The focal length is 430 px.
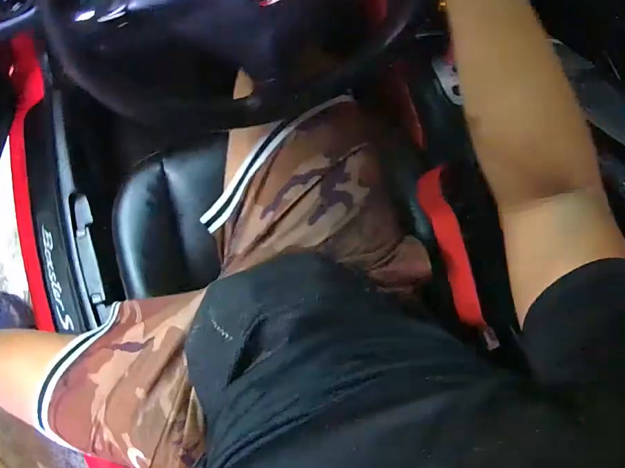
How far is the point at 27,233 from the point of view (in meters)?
0.695

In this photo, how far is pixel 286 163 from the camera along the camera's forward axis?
0.489m

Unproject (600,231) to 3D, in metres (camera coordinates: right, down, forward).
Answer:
(0.204, 0.005, 0.254)

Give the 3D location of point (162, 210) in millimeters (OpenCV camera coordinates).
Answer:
(-218, -29, 591)

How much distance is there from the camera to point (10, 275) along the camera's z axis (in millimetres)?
1346

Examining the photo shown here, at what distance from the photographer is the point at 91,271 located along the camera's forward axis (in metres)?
0.645

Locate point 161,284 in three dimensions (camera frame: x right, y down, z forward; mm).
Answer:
(-219, 77, 587)

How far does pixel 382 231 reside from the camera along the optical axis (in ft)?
1.798

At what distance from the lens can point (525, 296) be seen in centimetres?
29.1

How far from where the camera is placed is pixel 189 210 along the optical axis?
0.599 m

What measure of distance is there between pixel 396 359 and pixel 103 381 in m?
0.346

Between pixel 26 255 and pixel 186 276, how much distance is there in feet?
1.277

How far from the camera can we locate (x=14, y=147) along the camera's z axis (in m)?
0.730

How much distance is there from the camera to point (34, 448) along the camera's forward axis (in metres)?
0.859
